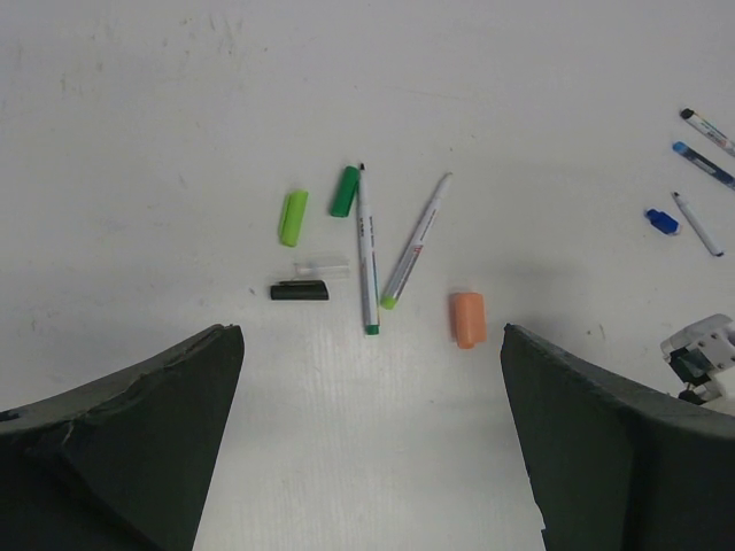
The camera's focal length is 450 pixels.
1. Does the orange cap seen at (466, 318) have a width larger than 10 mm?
yes
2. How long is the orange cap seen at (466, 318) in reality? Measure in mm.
42 mm
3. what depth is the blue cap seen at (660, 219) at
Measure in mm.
452 mm
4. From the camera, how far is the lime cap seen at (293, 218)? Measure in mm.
326 mm
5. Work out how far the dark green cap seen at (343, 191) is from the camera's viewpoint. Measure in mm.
343 mm
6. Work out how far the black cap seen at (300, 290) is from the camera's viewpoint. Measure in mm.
320 mm
